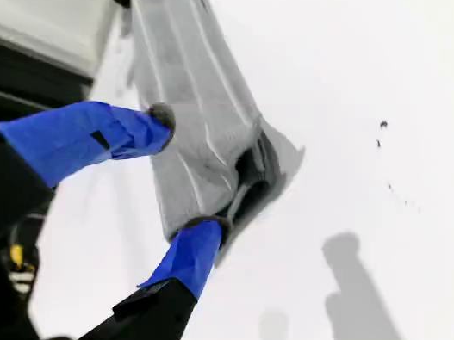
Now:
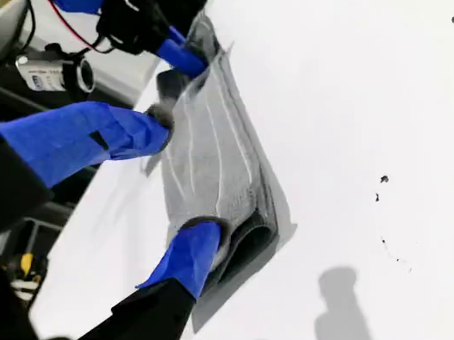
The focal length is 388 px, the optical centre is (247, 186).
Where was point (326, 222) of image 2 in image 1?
[327, 175]
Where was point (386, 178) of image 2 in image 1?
[385, 123]
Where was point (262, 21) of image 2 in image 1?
out of view
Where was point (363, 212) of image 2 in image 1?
[363, 160]
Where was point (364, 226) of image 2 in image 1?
[367, 174]
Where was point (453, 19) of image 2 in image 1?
out of view
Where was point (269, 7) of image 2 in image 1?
out of view
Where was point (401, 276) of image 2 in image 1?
[409, 216]
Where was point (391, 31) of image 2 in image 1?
out of view
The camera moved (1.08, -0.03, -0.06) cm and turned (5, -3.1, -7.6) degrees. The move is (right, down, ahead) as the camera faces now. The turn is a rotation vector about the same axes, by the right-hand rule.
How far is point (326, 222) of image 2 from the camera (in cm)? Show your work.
Same point in image 1: (327, 175)
Lens distortion: small
Corrected for the turn = (327, 175) rotated by (-5, 3.1, 7.6) degrees = (348, 221)
Shift in x = 348 - 326 = 22 px
Pixels from centre = 348 - 247 = 101 px
Depth = (focal length * move right - pixels from centre * move ahead) / shift = (388 * 1.08 - 101 * (-0.06)) / 22 = (419.04 - (-6.06)) / 22 = 425.1 / 22 = 19.3 cm
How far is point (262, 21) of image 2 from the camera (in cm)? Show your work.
Same point in image 1: out of view, so can't triangulate
Estimated depth ~ 37.7 cm
